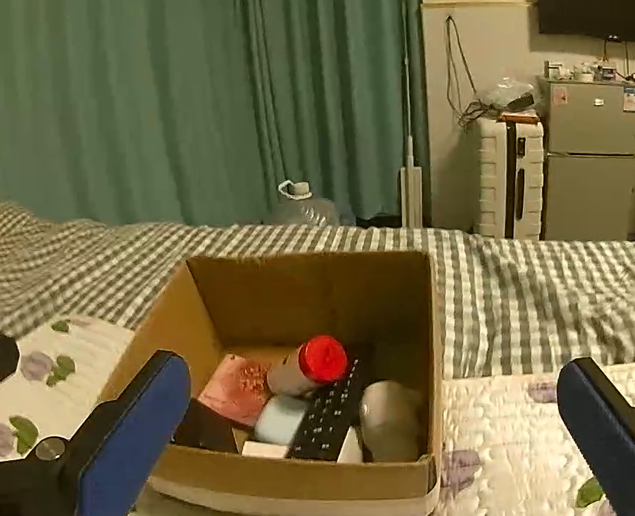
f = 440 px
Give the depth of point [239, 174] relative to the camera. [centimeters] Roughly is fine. approximately 219 centimeters
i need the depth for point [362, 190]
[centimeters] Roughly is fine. approximately 234 centimeters
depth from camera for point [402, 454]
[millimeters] approximately 286 millimeters
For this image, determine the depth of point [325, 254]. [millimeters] approximately 361 millimeters
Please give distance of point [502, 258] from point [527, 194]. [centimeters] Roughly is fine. approximately 135 centimeters
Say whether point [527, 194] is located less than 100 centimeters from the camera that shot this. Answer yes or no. no
